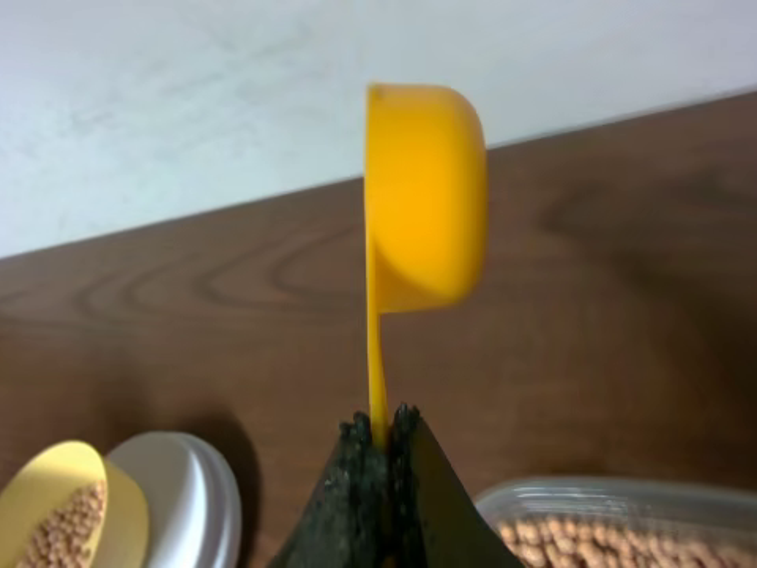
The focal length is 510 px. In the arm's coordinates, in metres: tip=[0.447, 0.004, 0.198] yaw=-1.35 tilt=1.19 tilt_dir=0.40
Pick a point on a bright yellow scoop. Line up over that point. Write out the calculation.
Bright yellow scoop: at (426, 160)
Where the gripper would land: below the image
Gap right in the image: about 0.021 m
Gap up in the image: about 0.062 m
Image right, in the arm's axes = (cos(yaw), sin(yaw)) = (cos(-1.35), sin(-1.35)) = (0.219, -0.976)
Image up, in the arm's axes = (-sin(yaw), cos(yaw)) = (0.976, 0.219)
Move = gap right * image right + gap up * image up = 0.021 * (0.219, -0.976) + 0.062 * (0.976, 0.219) = (0.065, -0.007) m
New position = tip + move = (0.447, 0.004) + (0.065, -0.007) = (0.512, -0.003) m
Distance to move = sqrt(0.065^2 + (-0.007)^2) = 0.065 m
Lined up before moving (within 0.02 m)? 0.065 >= 0.02, so no
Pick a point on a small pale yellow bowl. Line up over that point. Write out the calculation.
Small pale yellow bowl: at (68, 466)
Where the gripper would land: below the image
Gap right in the image: about -0.276 m
Gap up in the image: about 0.091 m
Image right, in the arm's axes = (cos(yaw), sin(yaw)) = (cos(-1.35), sin(-1.35)) = (0.219, -0.976)
Image up, in the arm's axes = (-sin(yaw), cos(yaw)) = (0.976, 0.219)
Move = gap right * image right + gap up * image up = -0.276 * (0.219, -0.976) + 0.091 * (0.976, 0.219) = (0.028, 0.289) m
New position = tip + move = (0.447, 0.004) + (0.028, 0.289) = (0.475, 0.293) m
Distance to move = sqrt(0.028^2 + 0.289^2) = 0.290 m
Lined up before moving (within 0.02 m)? 0.290 >= 0.02, so no
